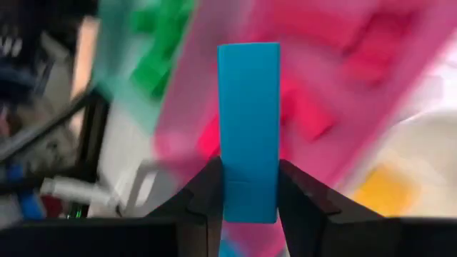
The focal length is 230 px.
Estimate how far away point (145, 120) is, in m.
0.403
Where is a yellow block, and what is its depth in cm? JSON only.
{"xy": [388, 193], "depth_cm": 17.2}
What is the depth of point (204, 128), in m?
0.317
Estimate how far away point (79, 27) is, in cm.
35.8
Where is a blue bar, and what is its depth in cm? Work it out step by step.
Location: (248, 61)
Opposite edges: (248, 43), (248, 222)
Span in pixels = 222 - 43 = 179 px
True span: about 6.8 cm
Depth = focal length * true span / span in pixels = 230 * 6.8 / 179 = 8.7 cm
